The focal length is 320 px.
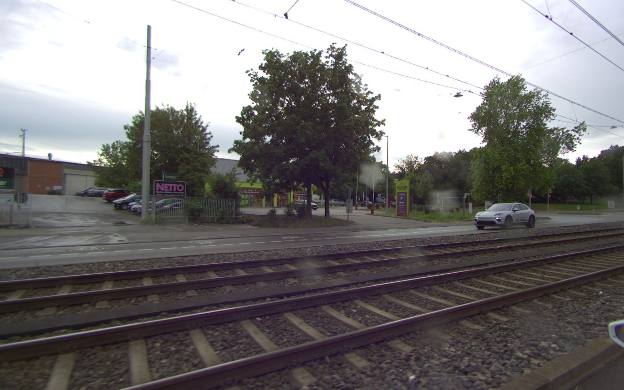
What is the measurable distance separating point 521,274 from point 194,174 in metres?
30.8

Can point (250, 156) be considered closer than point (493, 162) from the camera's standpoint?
Yes

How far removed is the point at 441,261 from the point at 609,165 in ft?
303

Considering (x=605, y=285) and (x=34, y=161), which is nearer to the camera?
(x=605, y=285)

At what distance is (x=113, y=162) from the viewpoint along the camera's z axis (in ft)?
182

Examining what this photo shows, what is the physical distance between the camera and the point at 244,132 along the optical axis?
22.8 meters

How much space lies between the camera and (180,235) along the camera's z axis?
14861 mm

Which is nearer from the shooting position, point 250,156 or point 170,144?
point 250,156

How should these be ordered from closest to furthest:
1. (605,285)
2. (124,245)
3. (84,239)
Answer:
(605,285)
(124,245)
(84,239)

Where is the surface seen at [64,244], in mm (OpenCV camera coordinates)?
(-9384, 1712, 12014)

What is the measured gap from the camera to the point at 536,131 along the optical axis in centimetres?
3607

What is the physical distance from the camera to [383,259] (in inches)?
324

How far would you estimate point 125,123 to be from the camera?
130 ft

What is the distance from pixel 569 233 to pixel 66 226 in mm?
26935

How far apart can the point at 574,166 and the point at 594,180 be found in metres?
7.59

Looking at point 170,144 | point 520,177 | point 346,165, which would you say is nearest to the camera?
point 346,165

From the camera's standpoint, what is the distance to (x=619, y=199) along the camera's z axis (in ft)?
221

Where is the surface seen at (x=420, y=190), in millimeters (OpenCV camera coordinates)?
(12608, -761, 38033)

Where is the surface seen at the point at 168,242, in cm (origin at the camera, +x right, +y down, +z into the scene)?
(-589, 174, 1294)

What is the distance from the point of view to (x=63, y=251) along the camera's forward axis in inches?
399

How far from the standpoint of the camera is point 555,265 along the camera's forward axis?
8451 mm

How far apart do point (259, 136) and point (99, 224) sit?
34.9 feet

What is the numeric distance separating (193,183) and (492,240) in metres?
27.3
